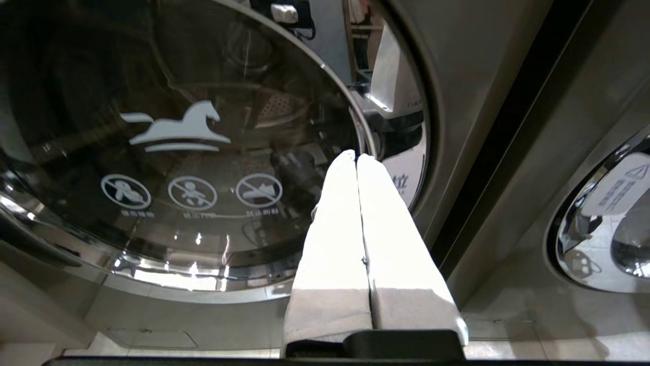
> Would the point at 267,109 be farther from the viewpoint than the point at 110,300?
no
> Would the point at 292,156 be farther from the viewpoint than the point at 367,70?
yes
> What distance is there between the point at 241,144 and the point at 248,157?
1.9 cm
> Based on this photo, what's the distance between the point at 292,156 and the point at 367,70?
12.1 cm
> Please tell me the depth of the point at 241,144 as seen from the camera.
33.7 cm
> Camera-to-point at 588,115 range?
32.5 cm
